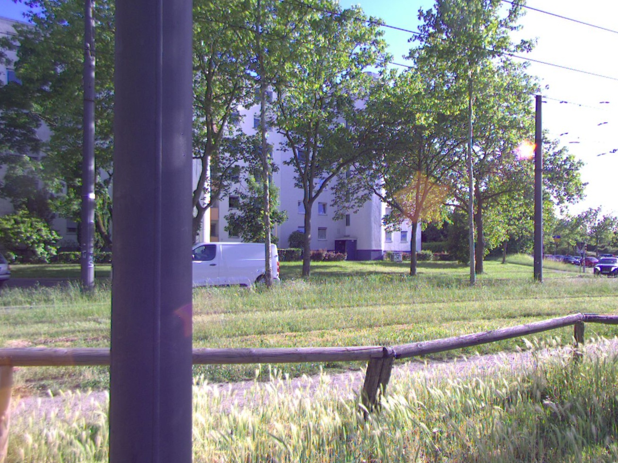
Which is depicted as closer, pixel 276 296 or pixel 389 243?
pixel 276 296

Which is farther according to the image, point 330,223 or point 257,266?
point 330,223

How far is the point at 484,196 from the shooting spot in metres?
40.2

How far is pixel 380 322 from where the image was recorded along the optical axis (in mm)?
8670

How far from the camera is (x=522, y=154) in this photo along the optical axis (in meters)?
28.7

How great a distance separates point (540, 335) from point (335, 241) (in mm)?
46796

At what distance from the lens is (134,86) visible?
1.86 meters

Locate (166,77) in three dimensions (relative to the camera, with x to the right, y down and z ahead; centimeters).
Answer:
(-57, -59, 192)

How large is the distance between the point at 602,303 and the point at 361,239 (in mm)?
39512

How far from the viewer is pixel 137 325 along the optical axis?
7.71m

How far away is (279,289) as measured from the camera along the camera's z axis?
14948 millimetres

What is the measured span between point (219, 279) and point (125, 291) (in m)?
4.15

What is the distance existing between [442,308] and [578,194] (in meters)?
28.0

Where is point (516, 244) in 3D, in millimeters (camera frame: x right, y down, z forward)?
(30176, 1909, 65761)

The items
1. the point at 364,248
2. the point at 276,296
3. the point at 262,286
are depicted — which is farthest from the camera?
the point at 364,248

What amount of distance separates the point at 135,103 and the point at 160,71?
6.2 inches

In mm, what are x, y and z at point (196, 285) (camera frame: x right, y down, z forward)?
(-3402, 1591, 14299)

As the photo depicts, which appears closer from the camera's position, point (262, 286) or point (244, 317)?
point (244, 317)

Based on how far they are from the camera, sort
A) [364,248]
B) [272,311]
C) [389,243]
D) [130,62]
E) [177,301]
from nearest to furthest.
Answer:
1. [130,62]
2. [272,311]
3. [177,301]
4. [364,248]
5. [389,243]

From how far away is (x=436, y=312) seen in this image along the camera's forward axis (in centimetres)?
985

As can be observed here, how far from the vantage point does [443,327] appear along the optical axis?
25.7 ft

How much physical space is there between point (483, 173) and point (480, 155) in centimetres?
327

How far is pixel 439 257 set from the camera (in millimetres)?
51111
